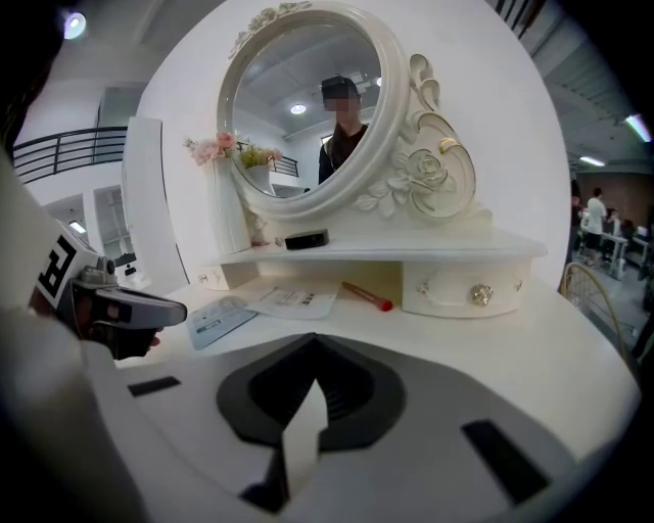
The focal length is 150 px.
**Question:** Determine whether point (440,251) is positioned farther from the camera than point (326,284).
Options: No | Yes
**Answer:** No

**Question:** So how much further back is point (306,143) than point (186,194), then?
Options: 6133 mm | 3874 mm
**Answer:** 3874 mm

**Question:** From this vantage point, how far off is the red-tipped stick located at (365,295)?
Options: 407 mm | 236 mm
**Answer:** 236 mm

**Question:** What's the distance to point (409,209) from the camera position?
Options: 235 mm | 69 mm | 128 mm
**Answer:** 235 mm

